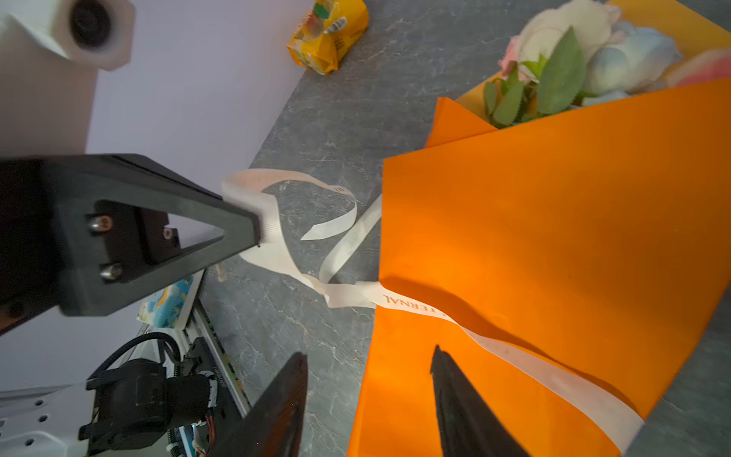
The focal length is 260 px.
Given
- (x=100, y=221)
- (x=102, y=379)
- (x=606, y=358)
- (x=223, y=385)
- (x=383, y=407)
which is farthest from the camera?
(x=223, y=385)

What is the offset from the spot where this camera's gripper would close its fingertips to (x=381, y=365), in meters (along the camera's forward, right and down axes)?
(0.158, 0.013, 0.084)

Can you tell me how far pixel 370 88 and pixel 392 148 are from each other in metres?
0.14

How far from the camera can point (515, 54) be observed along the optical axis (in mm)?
282

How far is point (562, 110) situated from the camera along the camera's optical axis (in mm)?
227

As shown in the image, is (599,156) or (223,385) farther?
(223,385)

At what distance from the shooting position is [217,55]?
1.662 feet

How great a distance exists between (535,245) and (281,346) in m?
0.35

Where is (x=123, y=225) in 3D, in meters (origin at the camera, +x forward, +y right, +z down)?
(0.120, -0.116, 0.002)

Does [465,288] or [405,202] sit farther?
[405,202]

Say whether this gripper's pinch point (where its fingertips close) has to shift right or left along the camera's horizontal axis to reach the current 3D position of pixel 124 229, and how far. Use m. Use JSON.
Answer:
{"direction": "left", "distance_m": 0.114}

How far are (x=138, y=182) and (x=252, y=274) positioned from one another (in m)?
0.39

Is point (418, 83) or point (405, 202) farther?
point (418, 83)

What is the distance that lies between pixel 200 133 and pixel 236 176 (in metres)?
0.50

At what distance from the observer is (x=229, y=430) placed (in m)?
0.37

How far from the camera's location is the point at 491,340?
0.21 metres

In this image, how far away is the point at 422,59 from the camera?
1.377 ft

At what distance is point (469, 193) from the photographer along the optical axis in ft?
0.82

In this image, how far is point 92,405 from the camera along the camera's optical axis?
0.30 meters

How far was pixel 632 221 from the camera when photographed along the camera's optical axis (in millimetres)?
190

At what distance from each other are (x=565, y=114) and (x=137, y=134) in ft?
2.08

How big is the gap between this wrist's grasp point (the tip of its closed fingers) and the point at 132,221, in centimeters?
12.8

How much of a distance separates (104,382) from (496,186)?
50.0cm

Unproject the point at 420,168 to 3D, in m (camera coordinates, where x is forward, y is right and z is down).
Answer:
(0.280, 0.057, -0.053)

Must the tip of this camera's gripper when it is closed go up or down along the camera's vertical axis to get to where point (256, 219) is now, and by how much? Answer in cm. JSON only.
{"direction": "up", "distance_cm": 5.1}

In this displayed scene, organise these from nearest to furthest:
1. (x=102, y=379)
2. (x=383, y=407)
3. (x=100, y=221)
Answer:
(x=100, y=221) → (x=383, y=407) → (x=102, y=379)

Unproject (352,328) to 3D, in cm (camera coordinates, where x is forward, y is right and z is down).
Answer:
(33.0, -2.1, 13.0)
